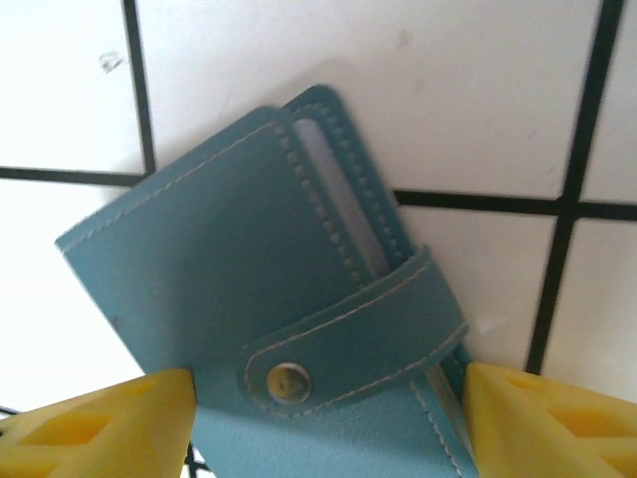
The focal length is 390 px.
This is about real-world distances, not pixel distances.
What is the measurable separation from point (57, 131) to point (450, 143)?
0.345 feet

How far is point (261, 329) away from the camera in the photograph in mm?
86

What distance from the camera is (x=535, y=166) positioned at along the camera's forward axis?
7.9cm

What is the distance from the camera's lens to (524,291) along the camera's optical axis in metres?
0.09

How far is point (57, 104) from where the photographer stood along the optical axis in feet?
0.35

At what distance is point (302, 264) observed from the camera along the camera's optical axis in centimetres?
8.0

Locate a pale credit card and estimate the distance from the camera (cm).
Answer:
(343, 194), 8.2 cm

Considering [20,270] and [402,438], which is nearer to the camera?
[402,438]

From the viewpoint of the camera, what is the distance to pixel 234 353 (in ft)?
0.29

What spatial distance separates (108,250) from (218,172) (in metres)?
0.03

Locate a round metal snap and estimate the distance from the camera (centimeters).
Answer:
(289, 381), 8.3 centimeters

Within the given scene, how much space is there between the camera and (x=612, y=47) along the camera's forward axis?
70 millimetres

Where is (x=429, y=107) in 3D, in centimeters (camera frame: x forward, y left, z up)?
(8.1, -2.3, 2.8)

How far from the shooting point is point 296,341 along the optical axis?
0.08 m

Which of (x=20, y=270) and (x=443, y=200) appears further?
(x=20, y=270)

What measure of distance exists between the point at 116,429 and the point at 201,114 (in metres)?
0.07

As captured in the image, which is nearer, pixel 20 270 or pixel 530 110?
pixel 530 110

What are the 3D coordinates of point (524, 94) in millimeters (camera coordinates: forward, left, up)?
(76, -40, 29)

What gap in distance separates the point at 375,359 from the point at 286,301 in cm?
2.2
